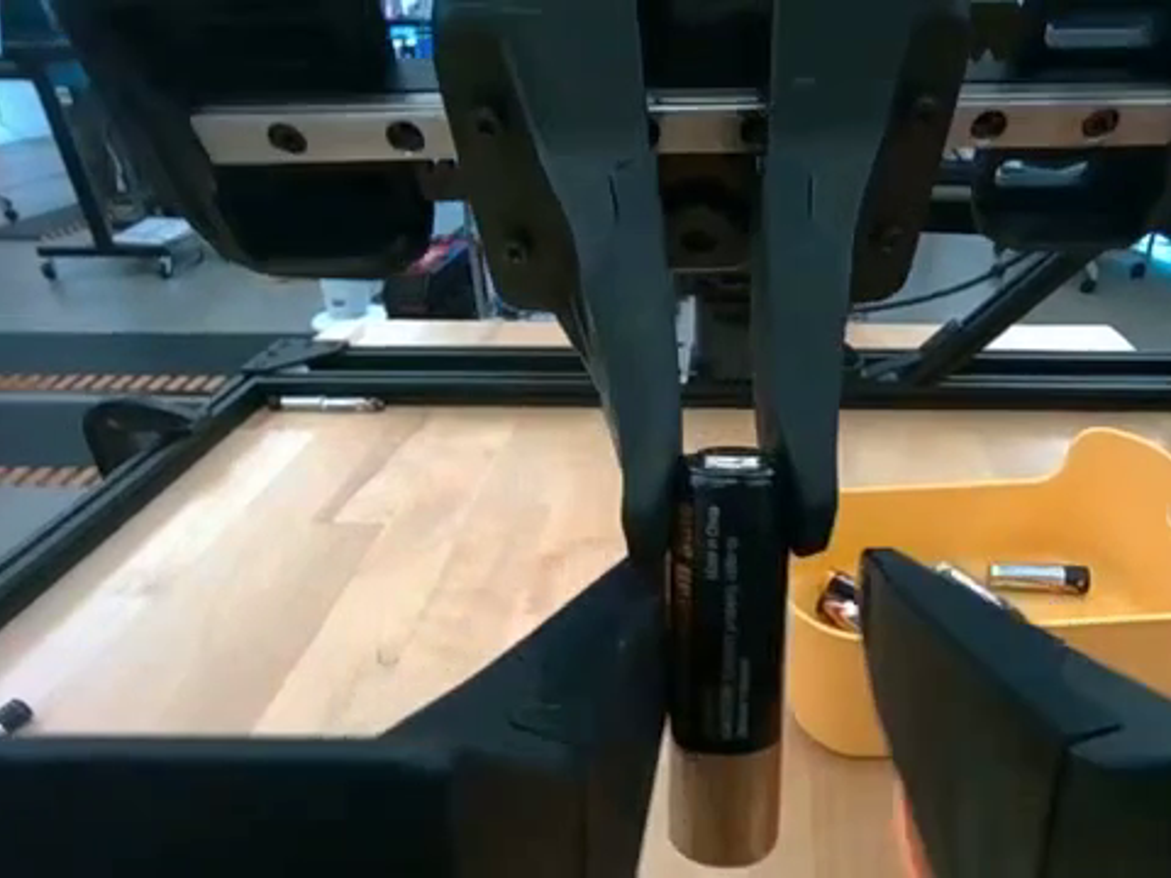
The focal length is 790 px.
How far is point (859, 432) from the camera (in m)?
0.563
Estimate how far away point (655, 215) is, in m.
0.104
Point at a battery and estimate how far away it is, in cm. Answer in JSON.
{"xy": [728, 537], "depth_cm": 9.0}
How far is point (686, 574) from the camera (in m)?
0.092
